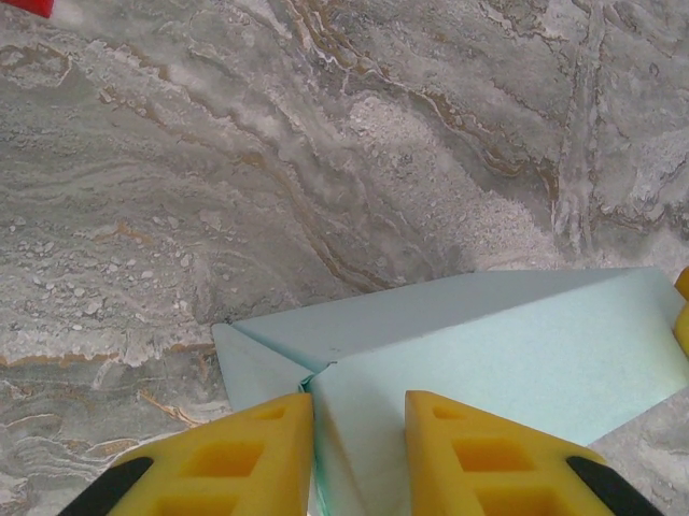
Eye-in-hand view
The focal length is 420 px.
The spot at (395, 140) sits 232 mm from the camera.
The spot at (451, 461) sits 62 mm from the camera.
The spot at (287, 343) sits 126 mm from the camera.
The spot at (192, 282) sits 181 mm from the camera.
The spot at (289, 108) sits 203 mm from the camera.
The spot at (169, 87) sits 179 mm from the camera.
